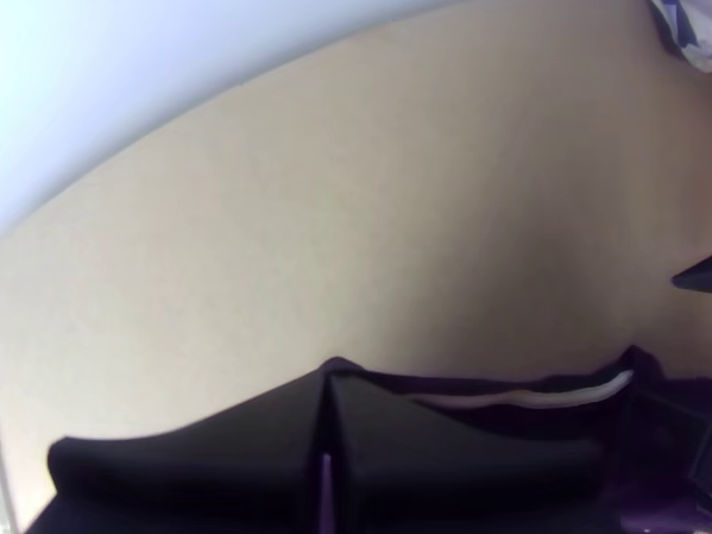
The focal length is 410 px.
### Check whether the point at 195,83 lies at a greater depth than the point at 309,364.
Yes.

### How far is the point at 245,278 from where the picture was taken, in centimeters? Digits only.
32.7

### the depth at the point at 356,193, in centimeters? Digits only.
33.9

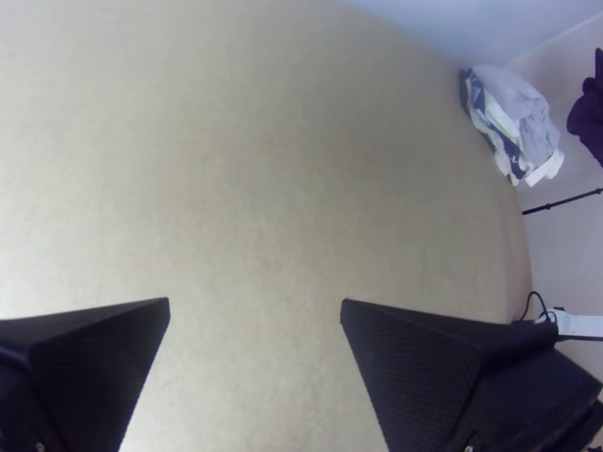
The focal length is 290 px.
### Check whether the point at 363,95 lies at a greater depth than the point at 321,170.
Yes.

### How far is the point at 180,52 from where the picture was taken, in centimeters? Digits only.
22.3

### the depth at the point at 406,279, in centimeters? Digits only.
30.9

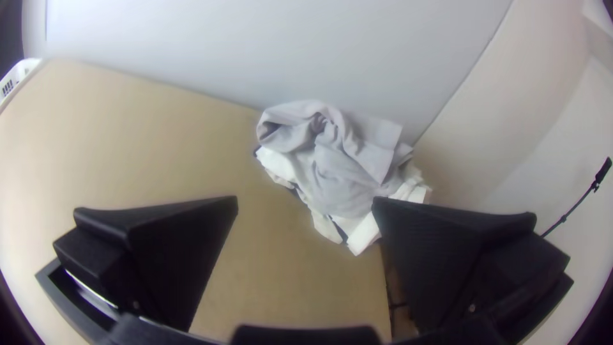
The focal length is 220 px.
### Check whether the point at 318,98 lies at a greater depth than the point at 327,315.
Yes.

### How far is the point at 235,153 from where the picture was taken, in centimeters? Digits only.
43.9

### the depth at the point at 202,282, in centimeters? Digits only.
6.8

